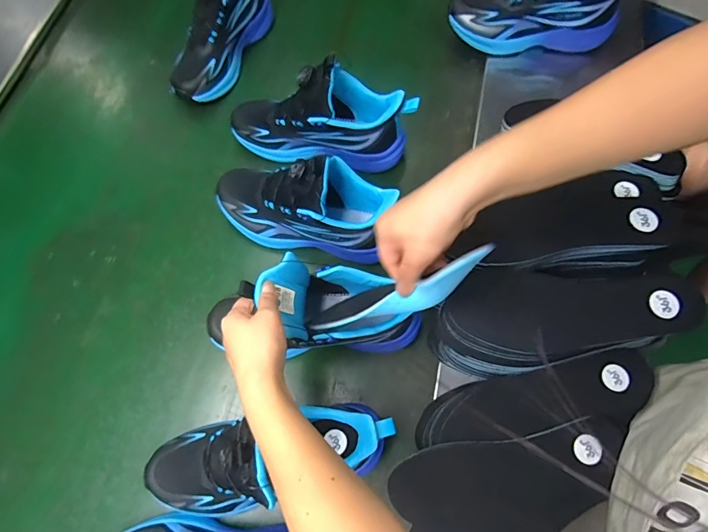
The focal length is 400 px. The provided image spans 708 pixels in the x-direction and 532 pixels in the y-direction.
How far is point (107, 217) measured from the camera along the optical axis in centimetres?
58.5

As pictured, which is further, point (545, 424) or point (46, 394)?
point (46, 394)

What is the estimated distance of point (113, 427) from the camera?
48.5 centimetres

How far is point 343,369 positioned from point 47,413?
38.2 centimetres

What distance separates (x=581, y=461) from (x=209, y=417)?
0.413 m

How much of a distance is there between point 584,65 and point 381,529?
2.460ft

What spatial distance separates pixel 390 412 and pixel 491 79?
57.0cm

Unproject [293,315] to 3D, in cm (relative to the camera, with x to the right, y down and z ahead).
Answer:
(-6.4, 5.2, 40.9)

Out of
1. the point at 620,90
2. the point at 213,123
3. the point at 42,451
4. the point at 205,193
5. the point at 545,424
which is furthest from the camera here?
the point at 213,123

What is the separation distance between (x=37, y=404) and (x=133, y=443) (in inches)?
5.68

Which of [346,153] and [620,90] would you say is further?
[346,153]

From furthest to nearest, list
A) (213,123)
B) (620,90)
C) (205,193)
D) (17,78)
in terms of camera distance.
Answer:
(17,78) > (213,123) > (205,193) > (620,90)

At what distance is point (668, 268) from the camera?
0.950 m

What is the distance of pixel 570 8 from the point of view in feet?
1.985

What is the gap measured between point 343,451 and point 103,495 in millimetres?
293

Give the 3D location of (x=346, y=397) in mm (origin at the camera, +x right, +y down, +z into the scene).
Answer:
(-10, 165, 491)

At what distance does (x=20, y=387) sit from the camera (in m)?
0.509

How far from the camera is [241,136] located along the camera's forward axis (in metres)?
0.602

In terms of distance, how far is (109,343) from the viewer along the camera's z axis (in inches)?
20.59

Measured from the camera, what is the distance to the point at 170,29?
1001 mm

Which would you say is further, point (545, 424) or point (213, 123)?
point (213, 123)

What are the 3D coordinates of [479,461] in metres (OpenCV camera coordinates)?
(0.130, 0.205, 0.412)

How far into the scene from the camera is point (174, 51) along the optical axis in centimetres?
97.6
